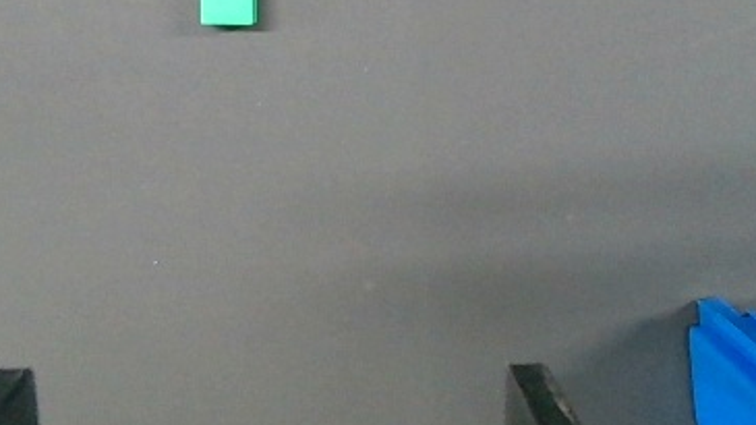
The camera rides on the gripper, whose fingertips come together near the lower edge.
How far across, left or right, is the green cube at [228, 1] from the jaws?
56 mm left.
